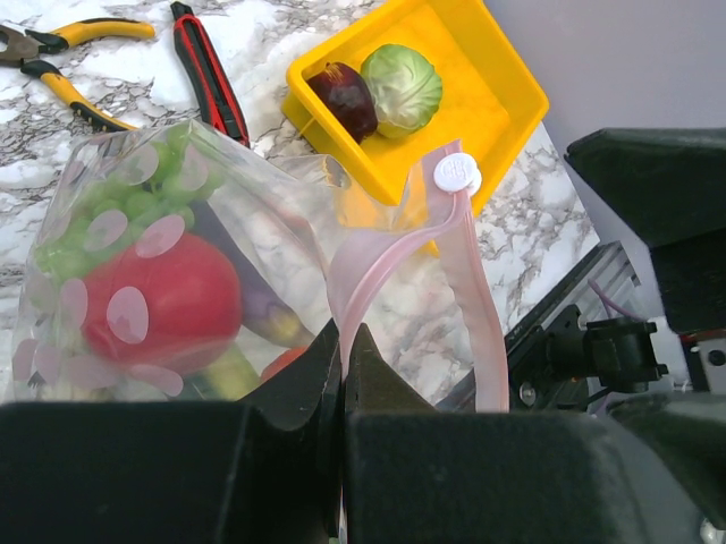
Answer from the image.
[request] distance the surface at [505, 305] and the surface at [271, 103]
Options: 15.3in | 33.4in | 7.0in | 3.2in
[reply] 15.3in
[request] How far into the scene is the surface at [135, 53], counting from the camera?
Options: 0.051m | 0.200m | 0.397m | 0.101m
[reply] 0.397m
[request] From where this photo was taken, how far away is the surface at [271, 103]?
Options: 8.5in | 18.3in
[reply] 18.3in
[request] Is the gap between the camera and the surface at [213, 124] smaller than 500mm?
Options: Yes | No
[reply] Yes
